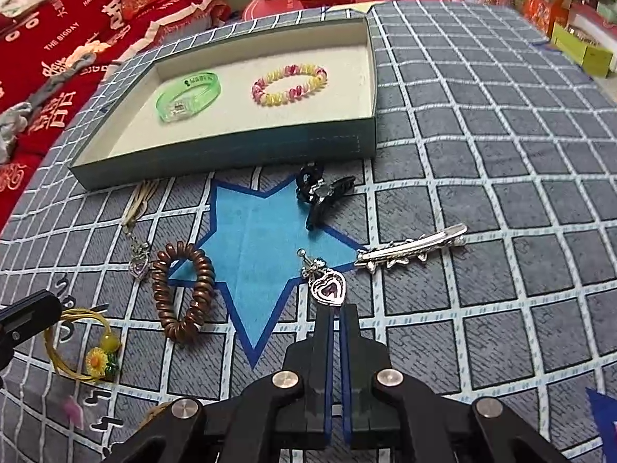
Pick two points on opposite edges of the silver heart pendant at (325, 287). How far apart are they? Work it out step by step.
Physical size: about 1.9 cm
Edge pixels: (309, 287), (345, 287)
Size in pixels = 345 - 309 = 36 px
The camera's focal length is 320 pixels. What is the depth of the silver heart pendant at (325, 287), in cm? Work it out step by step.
Distance = focal length * physical size / size in pixels = 320 * 1.9 / 36 = 16.9 cm
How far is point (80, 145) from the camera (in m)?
0.329
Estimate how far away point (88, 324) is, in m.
0.173
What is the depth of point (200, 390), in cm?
14.5
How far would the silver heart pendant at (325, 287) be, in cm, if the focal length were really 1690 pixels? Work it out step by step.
Distance = focal length * physical size / size in pixels = 1690 * 1.9 / 36 = 89.2 cm
